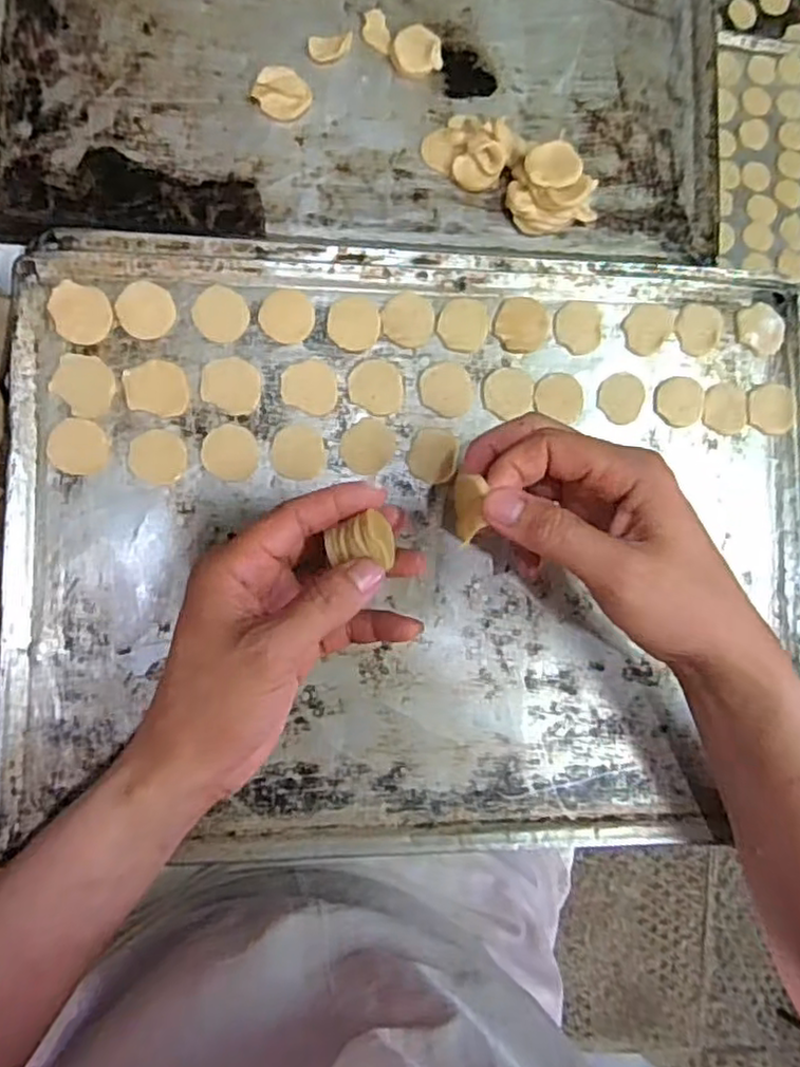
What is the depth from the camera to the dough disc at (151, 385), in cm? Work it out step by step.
Edges: (123, 389), (190, 389)
True size across the view ≈ 3.7 cm
Size in the image = 190 - 123 = 67 px
Focal length ≈ 700 px
Depth = focal length · true size / size in the image = 700 · 3.7 / 67 = 38.7 cm
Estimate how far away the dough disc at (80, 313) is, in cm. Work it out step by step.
Edges: (48, 312), (113, 313)
True size across the view ≈ 3.6 cm
Size in the image = √((113 - 48)² + (313 - 312)²) = 65 px
Depth = focal length · true size / size in the image = 700 · 3.6 / 65 = 38.8 cm
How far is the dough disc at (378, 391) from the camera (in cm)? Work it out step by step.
Edges: (375, 359), (375, 416)
True size across the view ≈ 3.3 cm
Size in the image = 416 - 359 = 57 px
Depth = focal length · true size / size in the image = 700 · 3.3 / 57 = 40.5 cm
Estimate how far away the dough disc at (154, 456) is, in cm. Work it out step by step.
Edges: (128, 456), (188, 456)
True size across the view ≈ 3.3 cm
Size in the image = 188 - 128 = 60 px
Depth = focal length · true size / size in the image = 700 · 3.3 / 60 = 38.5 cm
